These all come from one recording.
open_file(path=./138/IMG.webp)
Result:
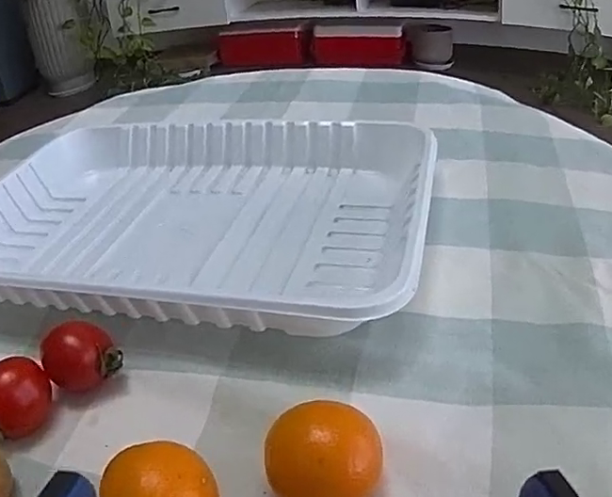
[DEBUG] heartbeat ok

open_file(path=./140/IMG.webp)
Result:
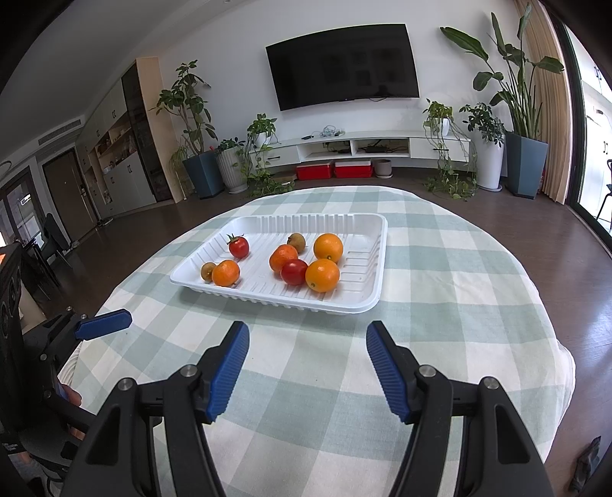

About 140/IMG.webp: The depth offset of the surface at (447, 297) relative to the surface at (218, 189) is -244.2 cm.
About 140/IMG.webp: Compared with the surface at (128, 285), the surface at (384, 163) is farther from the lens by 167.8 cm.
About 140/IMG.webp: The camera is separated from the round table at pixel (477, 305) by 19.1 cm.
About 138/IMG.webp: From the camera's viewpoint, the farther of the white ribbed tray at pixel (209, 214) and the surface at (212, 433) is the white ribbed tray at pixel (209, 214).
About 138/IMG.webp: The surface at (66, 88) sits 246.0 cm from the camera.
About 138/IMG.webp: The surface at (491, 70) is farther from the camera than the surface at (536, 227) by 186.6 cm.
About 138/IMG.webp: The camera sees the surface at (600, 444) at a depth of 17.2 cm.
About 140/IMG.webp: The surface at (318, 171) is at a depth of 228.6 cm.
